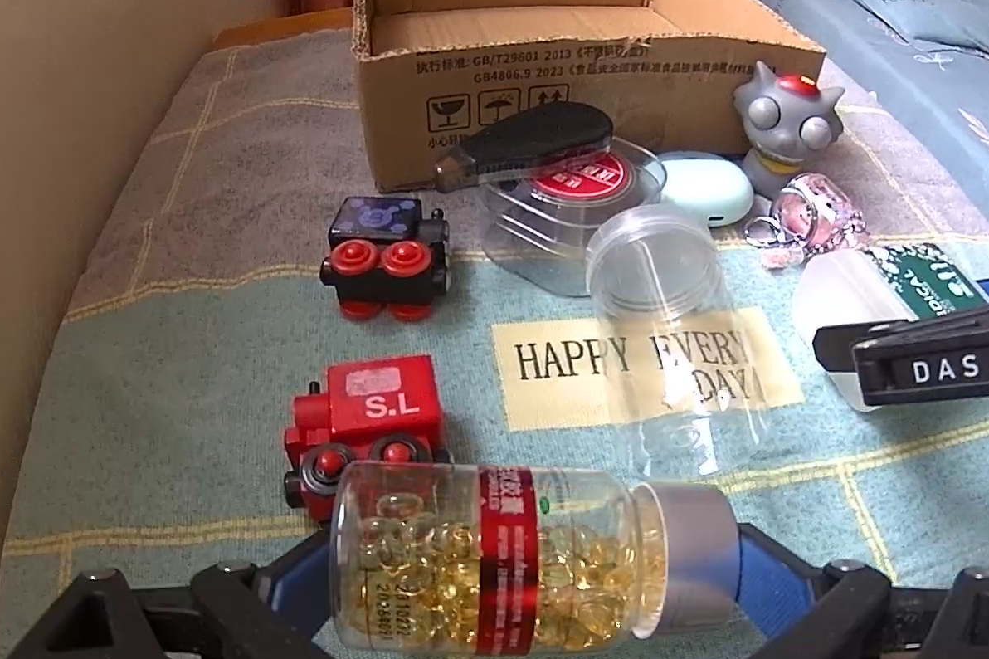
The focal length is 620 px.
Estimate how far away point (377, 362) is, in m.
0.204
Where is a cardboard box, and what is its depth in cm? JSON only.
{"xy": [635, 41], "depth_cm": 26.2}
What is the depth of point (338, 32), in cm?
42.7
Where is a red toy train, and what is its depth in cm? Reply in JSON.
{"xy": [377, 412], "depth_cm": 19.1}
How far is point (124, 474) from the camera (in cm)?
20.1
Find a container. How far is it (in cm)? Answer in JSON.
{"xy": [497, 561], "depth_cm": 12.0}
